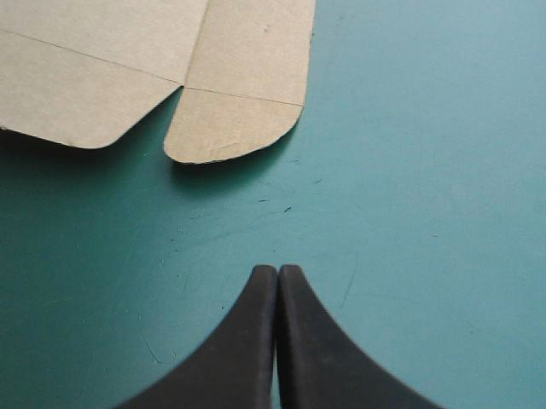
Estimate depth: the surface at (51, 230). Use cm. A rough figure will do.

28 cm.

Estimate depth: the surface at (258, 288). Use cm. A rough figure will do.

10 cm.

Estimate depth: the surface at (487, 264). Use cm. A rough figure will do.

28 cm.

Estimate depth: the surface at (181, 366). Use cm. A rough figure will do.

7 cm.

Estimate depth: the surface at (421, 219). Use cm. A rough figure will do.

29 cm.

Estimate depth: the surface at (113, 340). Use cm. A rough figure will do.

25 cm.

